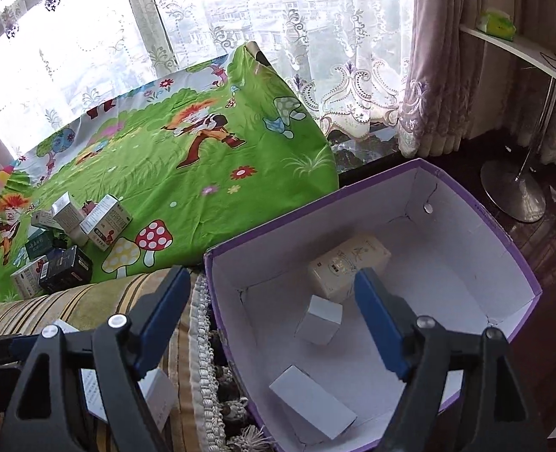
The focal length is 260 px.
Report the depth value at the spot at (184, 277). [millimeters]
112 mm

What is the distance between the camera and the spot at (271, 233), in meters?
0.293 m

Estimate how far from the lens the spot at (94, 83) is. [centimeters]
58.1 cm

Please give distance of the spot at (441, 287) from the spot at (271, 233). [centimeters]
24.9 cm

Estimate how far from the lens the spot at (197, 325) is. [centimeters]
20.9 cm

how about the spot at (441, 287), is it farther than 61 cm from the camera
no

